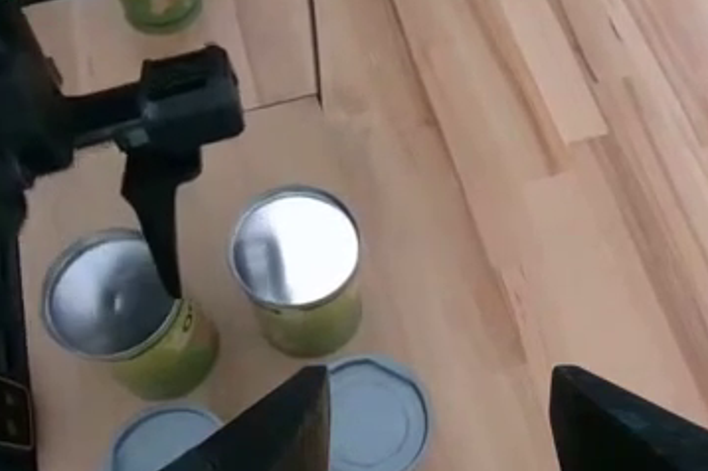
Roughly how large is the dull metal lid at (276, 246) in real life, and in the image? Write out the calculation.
True size ≈ 6.6 cm
Edge pixels: (230, 246), (358, 246)
Size in pixels = 358 − 230 = 128 px
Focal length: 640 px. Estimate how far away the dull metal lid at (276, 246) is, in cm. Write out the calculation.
Distance from the camera = focal length × true size ÷ size in pixels = 640 × 6.6 ÷ 128 = 33.0 cm
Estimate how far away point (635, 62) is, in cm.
56.2
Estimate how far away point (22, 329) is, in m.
0.444
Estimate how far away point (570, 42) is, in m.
0.569
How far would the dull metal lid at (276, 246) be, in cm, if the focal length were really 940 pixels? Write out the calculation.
Distance from the camera = focal length × true size ÷ size in pixels = 940 × 6.6 ÷ 128 = 48.5 cm
